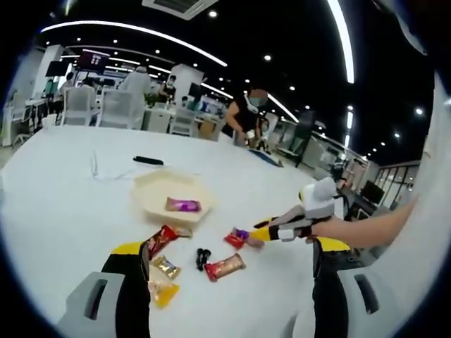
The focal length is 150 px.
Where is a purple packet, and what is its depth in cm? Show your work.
Pixel: (188, 205)
Endpoints: (166, 203), (201, 207)
Size in pixels = √((201 − 166)² + (207 − 203)²) = 35 px
Physical size ≈ 8.4 cm
Distance = focal length × physical size / size in pixels = 150 × 8.4 / 35 = 36.0 cm
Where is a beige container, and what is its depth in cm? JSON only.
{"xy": [160, 184], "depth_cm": 39.4}
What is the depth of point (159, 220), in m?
0.276
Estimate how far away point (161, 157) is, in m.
0.587
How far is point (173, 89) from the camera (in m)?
3.451
